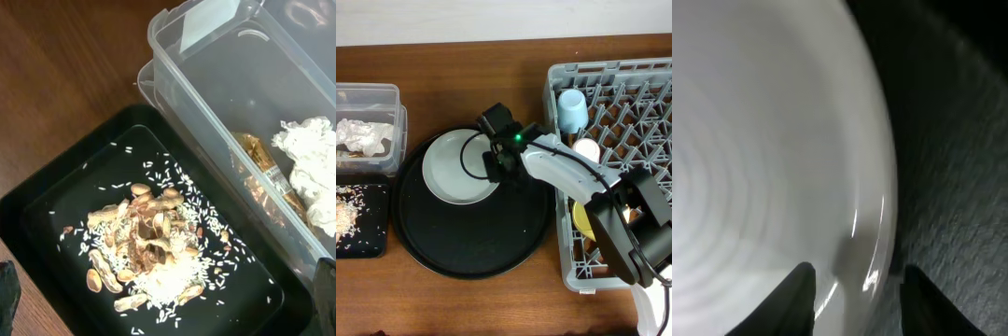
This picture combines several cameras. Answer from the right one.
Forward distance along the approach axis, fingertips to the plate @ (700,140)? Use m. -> 0.035
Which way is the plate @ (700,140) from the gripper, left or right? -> left
